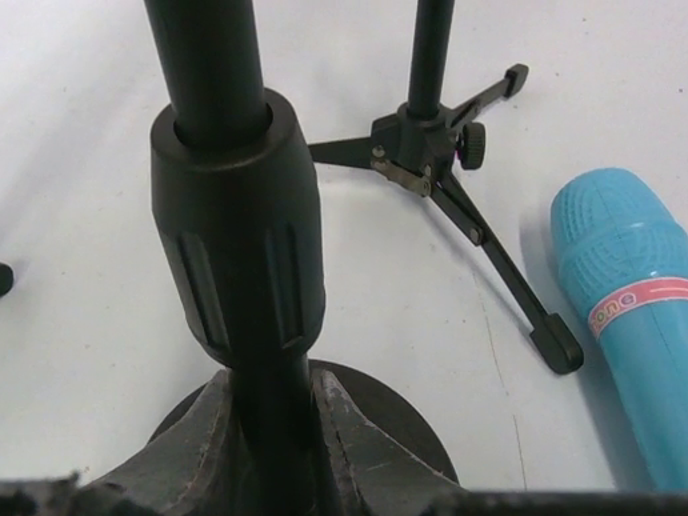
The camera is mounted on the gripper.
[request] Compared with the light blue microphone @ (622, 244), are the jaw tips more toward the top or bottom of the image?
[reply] bottom
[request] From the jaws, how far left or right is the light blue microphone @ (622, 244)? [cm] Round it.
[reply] 12cm to the right
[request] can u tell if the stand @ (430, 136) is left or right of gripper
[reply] right
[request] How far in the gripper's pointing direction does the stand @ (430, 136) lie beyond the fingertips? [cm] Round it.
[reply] 14cm
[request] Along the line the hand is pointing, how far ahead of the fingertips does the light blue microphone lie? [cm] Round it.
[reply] 7cm
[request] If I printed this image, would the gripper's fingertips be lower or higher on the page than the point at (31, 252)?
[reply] lower
